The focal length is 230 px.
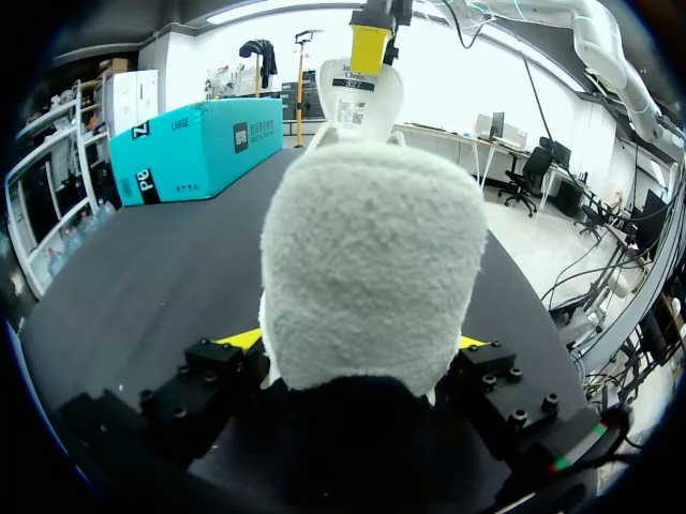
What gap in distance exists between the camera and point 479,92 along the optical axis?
2199 millimetres

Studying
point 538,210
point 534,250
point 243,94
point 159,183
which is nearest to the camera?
point 159,183

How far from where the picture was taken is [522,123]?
90.96 inches

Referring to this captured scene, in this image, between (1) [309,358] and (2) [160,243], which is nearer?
(1) [309,358]

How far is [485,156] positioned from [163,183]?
341.9cm

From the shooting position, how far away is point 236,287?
16.4 centimetres

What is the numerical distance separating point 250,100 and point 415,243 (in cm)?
48.1

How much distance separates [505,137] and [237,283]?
12.292ft

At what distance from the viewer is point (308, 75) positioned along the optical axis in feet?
6.565

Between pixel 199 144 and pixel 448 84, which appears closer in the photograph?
pixel 199 144

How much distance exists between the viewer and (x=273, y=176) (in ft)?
1.279

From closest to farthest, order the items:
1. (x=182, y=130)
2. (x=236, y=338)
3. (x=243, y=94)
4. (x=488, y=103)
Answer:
(x=236, y=338) → (x=182, y=130) → (x=243, y=94) → (x=488, y=103)

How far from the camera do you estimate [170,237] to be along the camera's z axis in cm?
21.6

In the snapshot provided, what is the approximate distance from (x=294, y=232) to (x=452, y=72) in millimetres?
3493

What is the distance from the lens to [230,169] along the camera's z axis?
1.131 feet

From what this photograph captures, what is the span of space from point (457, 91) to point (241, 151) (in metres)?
3.240

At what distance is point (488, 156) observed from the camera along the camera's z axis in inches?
92.61

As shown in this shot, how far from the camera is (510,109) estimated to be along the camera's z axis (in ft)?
7.340

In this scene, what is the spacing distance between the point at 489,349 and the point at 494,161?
11.998ft

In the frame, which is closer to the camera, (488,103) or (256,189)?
(256,189)

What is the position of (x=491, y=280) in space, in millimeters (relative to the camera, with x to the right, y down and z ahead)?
(138, 27, 185)

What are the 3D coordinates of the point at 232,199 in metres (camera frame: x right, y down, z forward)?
(-0.175, -0.078, 0.302)

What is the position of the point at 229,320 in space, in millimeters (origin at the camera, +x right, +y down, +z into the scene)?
(-83, 48, 138)
